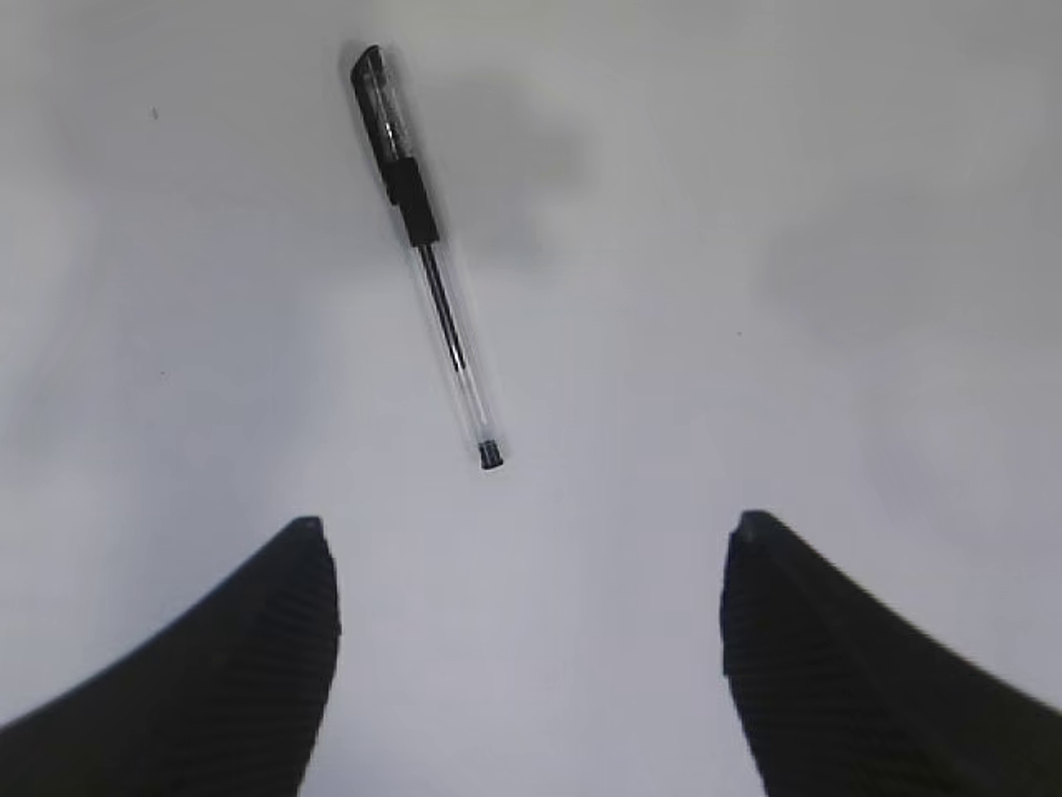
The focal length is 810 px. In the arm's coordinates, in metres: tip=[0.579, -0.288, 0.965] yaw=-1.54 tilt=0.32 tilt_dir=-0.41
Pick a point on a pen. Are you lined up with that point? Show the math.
Pen: pixel (425, 251)
Going straight down, the gripper lands at: (447, 372)
Offset right in the image ≈ -0.008 m
Offset up in the image ≈ 0.043 m
Image right, in the arm's axes = (cos(yaw), sin(yaw)) = (cos(-1.54), sin(-1.54)) = (0.031, -1.000)
Image up, in the arm's axes = (-sin(yaw), cos(yaw)) = (1.000, 0.031)
Move = offset right × image right + offset up × image up = -0.008 × (0.031, -1.000) + 0.043 × (1.000, 0.031) = (0.043, 0.009) m
Goal = tip + move = (0.579, -0.288) + (0.043, 0.009) = (0.622, -0.279) m
Length of the move = √(0.043² + 0.009²) = 0.044 m
Lined up (within 0.02 m)? 0.044 ≥ 0.02, so no
